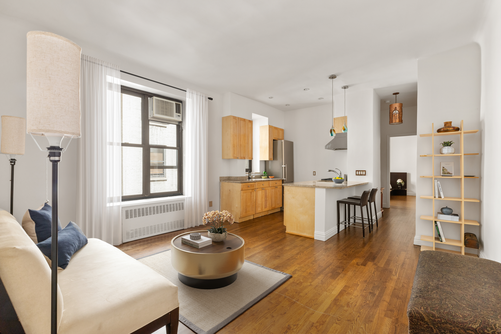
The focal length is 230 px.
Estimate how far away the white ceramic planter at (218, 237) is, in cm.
260.0
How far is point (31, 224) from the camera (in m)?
1.979
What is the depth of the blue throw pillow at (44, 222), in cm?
195.6
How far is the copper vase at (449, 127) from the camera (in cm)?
326.4
